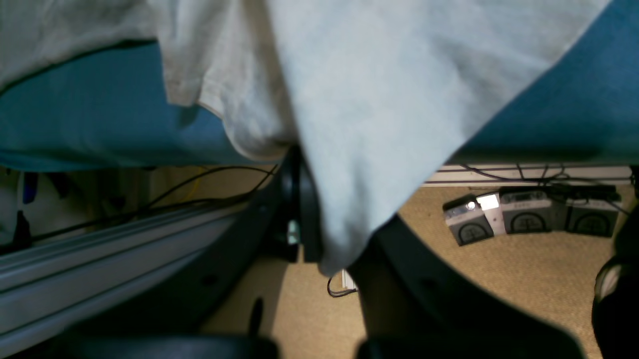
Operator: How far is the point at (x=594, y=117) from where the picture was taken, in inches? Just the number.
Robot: 3.4
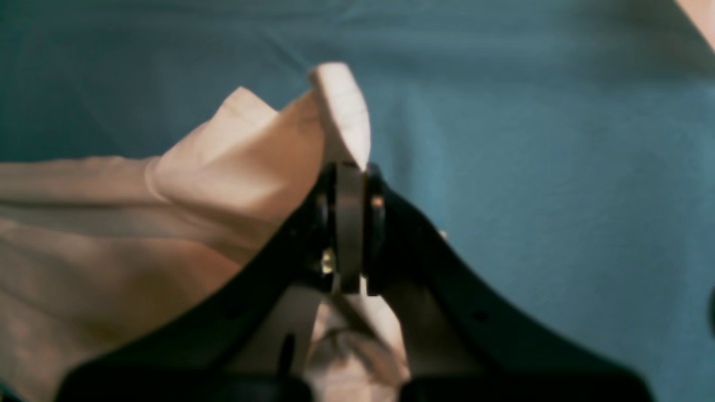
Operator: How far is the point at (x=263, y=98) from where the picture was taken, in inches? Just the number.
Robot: 8.7
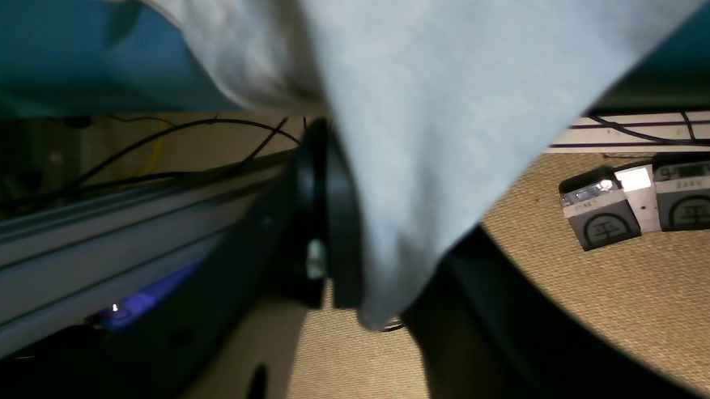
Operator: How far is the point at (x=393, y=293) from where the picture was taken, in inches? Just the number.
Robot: 3.6
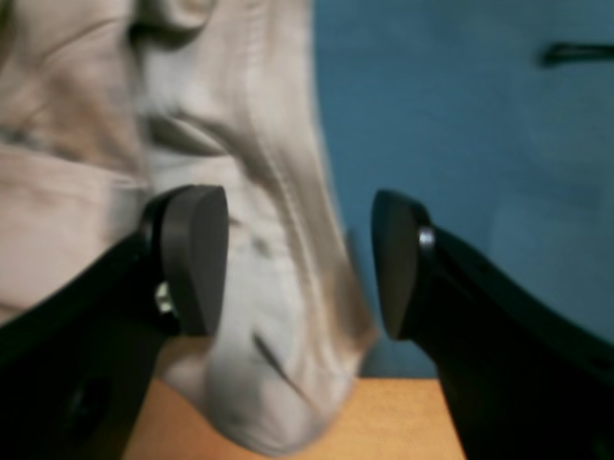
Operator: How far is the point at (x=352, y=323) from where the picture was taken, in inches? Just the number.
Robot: 5.2
